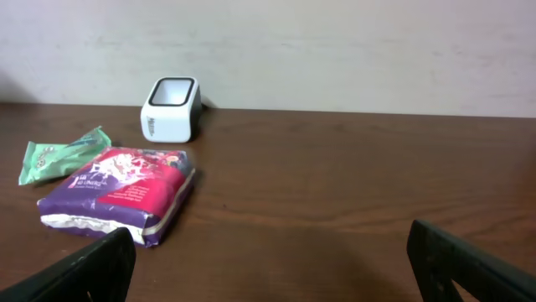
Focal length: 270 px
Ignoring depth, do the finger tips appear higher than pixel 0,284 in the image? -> yep
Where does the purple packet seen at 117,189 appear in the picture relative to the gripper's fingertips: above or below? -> above
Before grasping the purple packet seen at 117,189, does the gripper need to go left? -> yep
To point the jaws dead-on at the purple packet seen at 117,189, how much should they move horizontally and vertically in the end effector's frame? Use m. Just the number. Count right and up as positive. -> [-0.161, -0.088]
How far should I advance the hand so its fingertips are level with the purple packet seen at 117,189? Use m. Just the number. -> 0.175
